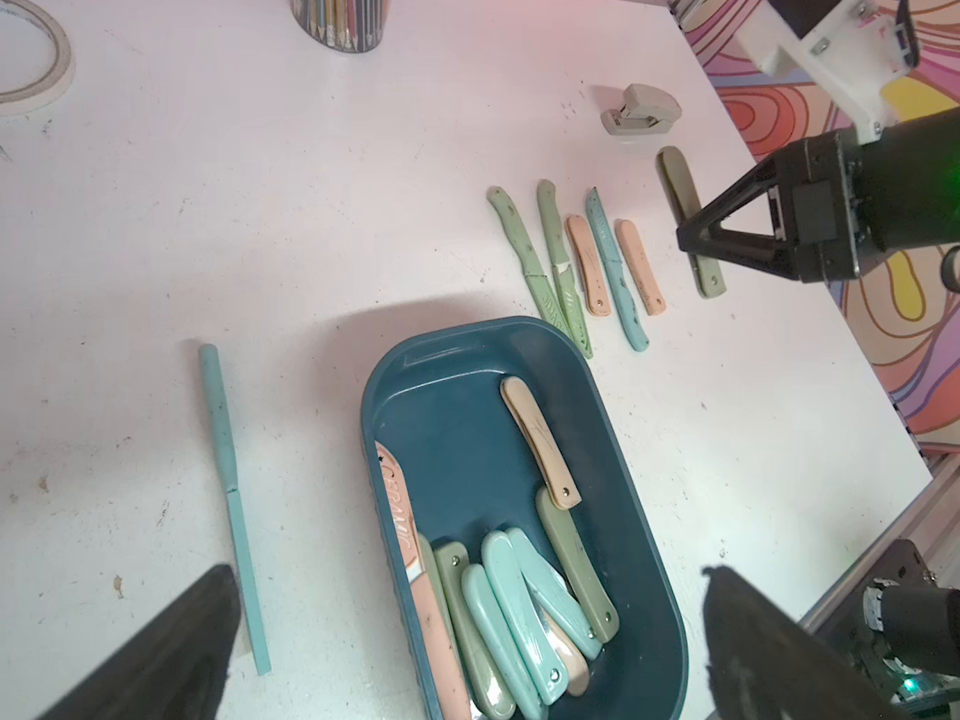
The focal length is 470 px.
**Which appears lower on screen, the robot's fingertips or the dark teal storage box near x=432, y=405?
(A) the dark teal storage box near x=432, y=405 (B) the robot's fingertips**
B

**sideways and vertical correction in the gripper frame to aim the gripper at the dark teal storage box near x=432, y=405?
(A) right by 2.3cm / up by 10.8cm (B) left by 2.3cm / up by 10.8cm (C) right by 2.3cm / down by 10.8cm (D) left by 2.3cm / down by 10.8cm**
D

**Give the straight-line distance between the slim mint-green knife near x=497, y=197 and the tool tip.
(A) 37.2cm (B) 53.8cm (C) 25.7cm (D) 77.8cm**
A

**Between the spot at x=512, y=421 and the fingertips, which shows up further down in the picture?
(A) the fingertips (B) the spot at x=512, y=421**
A

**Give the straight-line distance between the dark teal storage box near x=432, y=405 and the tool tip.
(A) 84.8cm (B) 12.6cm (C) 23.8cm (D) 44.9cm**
C

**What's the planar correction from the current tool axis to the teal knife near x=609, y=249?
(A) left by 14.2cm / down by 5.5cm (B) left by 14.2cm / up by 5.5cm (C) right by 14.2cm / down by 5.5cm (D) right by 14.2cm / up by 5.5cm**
C

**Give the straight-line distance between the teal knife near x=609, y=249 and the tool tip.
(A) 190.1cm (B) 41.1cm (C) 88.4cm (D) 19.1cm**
B

